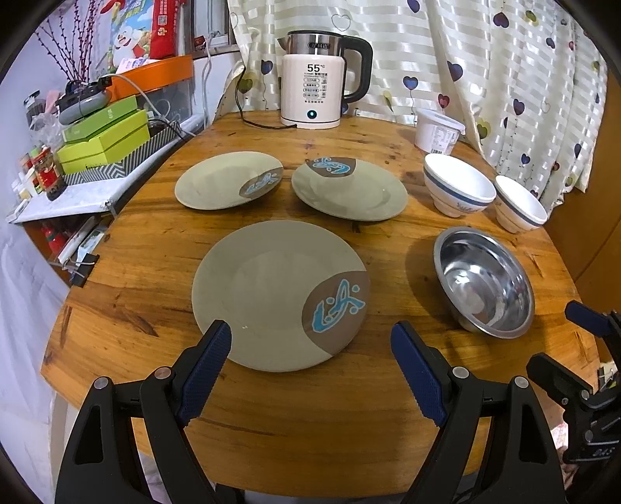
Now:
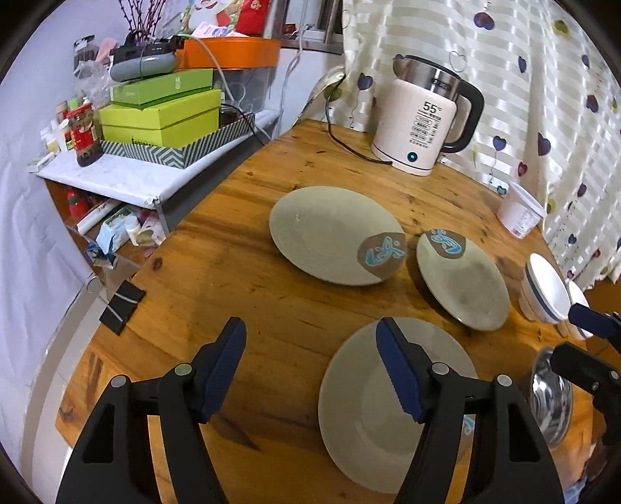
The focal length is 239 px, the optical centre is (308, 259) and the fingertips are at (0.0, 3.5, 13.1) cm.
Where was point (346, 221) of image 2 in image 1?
[234, 171]
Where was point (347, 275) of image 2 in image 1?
[229, 205]
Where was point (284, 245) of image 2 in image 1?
[185, 199]
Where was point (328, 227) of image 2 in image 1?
[219, 179]
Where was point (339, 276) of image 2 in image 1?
[222, 207]
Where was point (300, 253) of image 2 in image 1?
[196, 201]
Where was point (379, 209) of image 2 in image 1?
[264, 157]
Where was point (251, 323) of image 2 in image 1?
[161, 251]
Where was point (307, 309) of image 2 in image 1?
[200, 234]
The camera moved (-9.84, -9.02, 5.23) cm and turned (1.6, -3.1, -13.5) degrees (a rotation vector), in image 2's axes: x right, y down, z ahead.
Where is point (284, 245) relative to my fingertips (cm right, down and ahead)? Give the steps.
In image 1: (185, 199)
Lens distortion: too large to triangulate
Depth by eye ≈ 22.0 cm
Right of the camera = (x - centre x) · depth / focal length = (284 - 308) · 22.0 / 239 = -2.2 cm
Down from the camera = (y - centre y) · depth / focal length = (245 - 259) · 22.0 / 239 = -1.3 cm
Offset = (right, down, depth) - fingertips = (-2.2, -1.3, 22.0) - (0.0, 3.5, 13.1) = (-2.2, -4.8, 8.9) cm
Is that point where the fingertips would close? no
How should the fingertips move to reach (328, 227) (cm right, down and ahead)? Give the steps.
In image 1: (219, 179)
Lens distortion: too large to triangulate
Depth by eye ≈ 26.0 cm
Right of the camera = (x - centre x) · depth / focal length = (328 - 308) · 26.0 / 239 = 2.2 cm
Down from the camera = (y - centre y) · depth / focal length = (227 - 259) · 26.0 / 239 = -3.5 cm
Offset = (right, down, depth) - fingertips = (2.2, -3.5, 26.0) - (0.0, 3.5, 13.1) = (2.2, -7.0, 12.9) cm
Is that point where the fingertips would close? no
